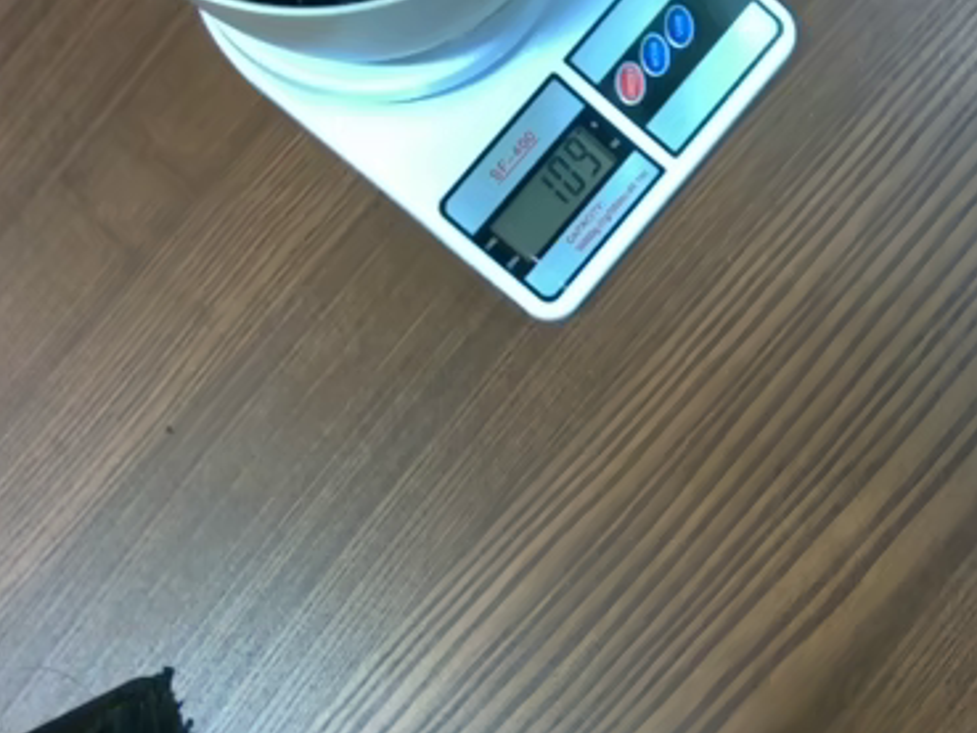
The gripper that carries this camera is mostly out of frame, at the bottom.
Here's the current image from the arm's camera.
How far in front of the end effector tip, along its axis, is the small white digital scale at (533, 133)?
261 mm
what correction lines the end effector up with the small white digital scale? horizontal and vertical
Left: 26 mm / up: 30 mm
